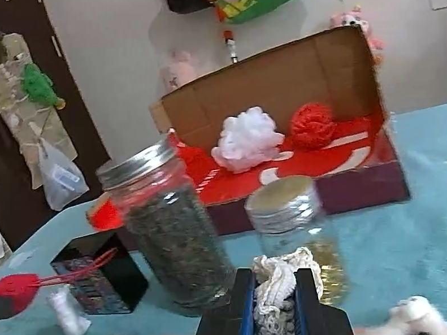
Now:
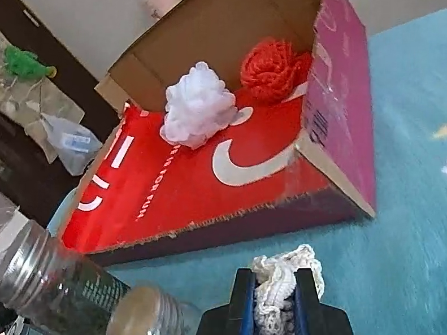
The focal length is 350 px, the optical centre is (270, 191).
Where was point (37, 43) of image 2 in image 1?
[54, 72]
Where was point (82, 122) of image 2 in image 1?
[75, 161]
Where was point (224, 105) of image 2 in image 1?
[273, 141]
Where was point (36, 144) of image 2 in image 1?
[26, 166]
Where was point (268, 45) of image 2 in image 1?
[316, 105]
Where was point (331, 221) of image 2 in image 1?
[382, 199]
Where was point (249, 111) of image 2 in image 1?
[289, 153]
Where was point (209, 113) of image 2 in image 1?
[261, 144]
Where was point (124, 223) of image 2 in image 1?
hidden
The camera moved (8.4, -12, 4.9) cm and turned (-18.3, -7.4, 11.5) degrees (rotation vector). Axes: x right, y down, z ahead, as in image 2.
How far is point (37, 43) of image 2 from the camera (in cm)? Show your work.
Same point in image 1: (54, 72)
Lens distortion: too large to triangulate
Estimated depth ≈ 136.9 cm
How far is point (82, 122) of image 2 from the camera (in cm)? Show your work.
Same point in image 1: (75, 161)
Lens distortion: too large to triangulate
Estimated depth ≈ 154.7 cm
